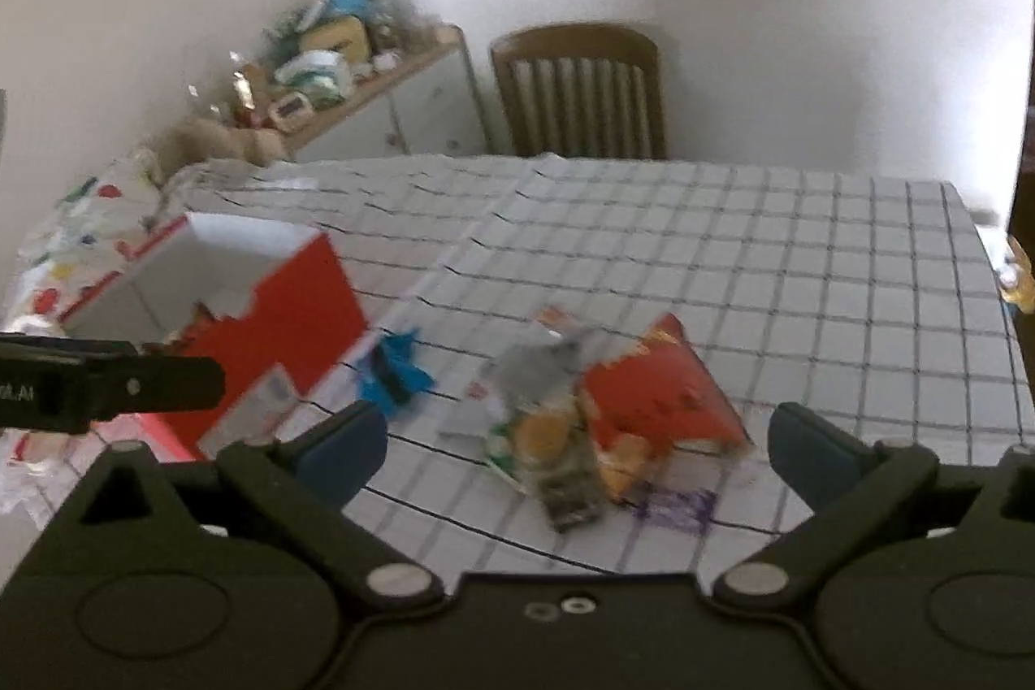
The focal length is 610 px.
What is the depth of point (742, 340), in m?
0.429
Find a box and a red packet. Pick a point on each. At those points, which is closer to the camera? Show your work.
Box: pixel (274, 288), depth: about 42.4 cm
Red packet: pixel (658, 392), depth: about 32.5 cm
Compare the depths: 32.5 < 42.4
Closer: red packet
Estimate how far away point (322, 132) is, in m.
1.011
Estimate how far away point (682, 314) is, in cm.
46.6
